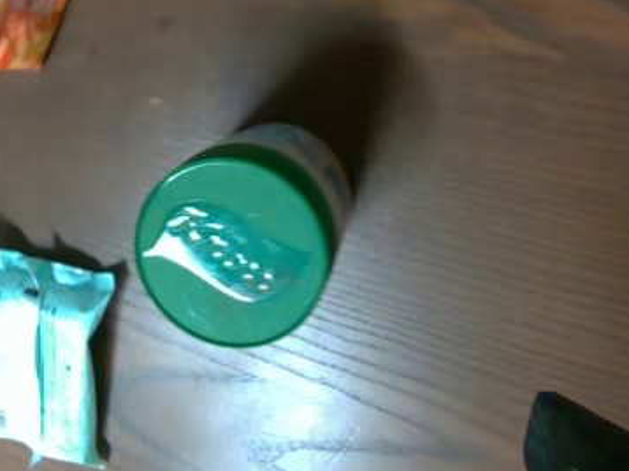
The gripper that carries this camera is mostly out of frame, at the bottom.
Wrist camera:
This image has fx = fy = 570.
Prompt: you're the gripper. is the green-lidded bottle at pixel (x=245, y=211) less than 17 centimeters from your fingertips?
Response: Yes

